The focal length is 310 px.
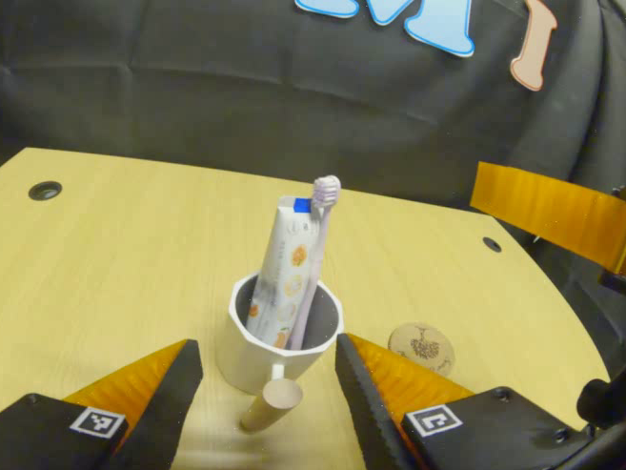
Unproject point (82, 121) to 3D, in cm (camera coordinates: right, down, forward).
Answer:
(-49.9, -27.9, 48.3)

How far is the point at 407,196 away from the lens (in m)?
0.778

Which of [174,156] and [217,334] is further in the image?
[174,156]

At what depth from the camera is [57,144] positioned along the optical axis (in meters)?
0.497

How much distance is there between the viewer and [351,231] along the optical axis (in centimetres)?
57.0

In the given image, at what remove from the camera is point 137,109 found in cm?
50.2

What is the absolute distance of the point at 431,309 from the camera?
44.6 cm

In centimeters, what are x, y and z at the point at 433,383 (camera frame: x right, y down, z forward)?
(5.0, 6.6, 10.1)

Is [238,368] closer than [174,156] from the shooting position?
Yes

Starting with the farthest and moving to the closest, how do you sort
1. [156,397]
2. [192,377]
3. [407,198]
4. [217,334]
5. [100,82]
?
[407,198] → [100,82] → [217,334] → [192,377] → [156,397]

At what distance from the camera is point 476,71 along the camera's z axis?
53.1cm

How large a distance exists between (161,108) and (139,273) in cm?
40.5

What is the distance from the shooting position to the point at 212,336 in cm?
30.2

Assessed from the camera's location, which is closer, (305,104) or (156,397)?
(156,397)

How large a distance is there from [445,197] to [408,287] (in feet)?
1.468

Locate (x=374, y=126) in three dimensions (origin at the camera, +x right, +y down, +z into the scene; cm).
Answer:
(14.5, -26.9, 63.1)

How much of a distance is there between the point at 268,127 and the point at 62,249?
1.534 ft

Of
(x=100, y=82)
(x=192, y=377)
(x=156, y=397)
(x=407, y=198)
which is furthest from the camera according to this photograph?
(x=407, y=198)

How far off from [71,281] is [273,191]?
427 mm

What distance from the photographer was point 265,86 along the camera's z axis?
53.1 cm

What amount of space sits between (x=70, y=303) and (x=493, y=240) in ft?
2.972

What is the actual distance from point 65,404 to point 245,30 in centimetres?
63.7

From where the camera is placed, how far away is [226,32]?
1.445ft
